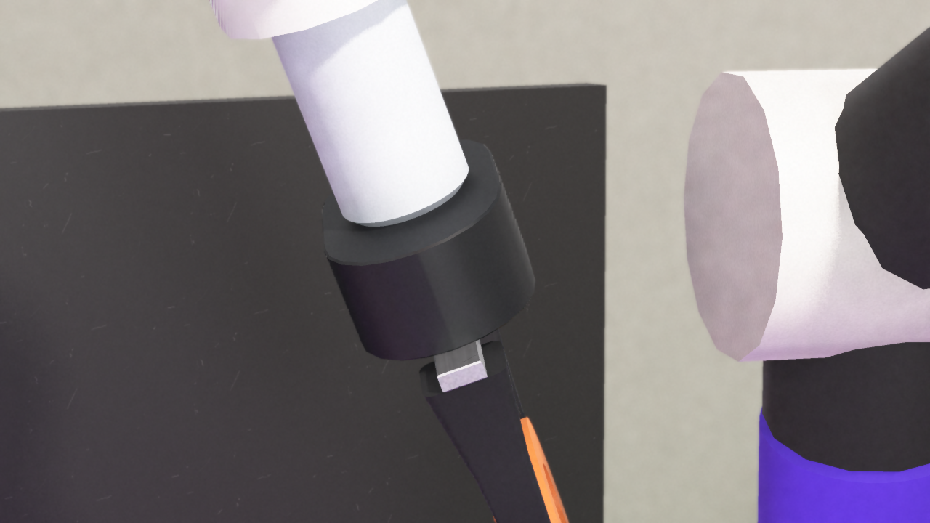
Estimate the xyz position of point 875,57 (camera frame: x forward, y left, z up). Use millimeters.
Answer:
(3705, -694, 345)

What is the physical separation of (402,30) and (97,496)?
0.489 meters

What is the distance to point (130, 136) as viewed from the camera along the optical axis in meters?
1.053

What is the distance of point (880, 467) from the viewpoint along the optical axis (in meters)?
0.643

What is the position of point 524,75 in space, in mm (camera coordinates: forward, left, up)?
(3483, -94, 295)

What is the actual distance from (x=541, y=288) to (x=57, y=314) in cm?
27.1

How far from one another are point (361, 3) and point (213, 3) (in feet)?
0.159

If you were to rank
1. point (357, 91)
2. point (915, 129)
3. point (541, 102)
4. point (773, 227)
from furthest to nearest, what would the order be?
point (541, 102) > point (357, 91) > point (773, 227) > point (915, 129)

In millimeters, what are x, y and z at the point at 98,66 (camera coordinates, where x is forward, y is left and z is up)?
(3241, 543, 289)

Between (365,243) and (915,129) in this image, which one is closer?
(915,129)

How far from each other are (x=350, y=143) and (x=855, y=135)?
0.501ft

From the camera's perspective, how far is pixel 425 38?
3.416 metres

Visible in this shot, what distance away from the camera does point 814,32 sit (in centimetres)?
365.8

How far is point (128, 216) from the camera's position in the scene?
1.058m

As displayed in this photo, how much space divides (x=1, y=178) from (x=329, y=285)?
0.181 metres

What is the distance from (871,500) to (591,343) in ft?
1.819

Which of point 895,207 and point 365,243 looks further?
point 365,243

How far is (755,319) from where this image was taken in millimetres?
609

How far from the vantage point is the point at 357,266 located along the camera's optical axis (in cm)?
64.6

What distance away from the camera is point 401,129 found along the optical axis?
0.649 metres

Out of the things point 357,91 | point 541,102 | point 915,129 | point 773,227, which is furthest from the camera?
point 541,102

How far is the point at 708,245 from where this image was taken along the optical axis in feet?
2.122

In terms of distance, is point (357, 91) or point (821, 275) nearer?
point (821, 275)
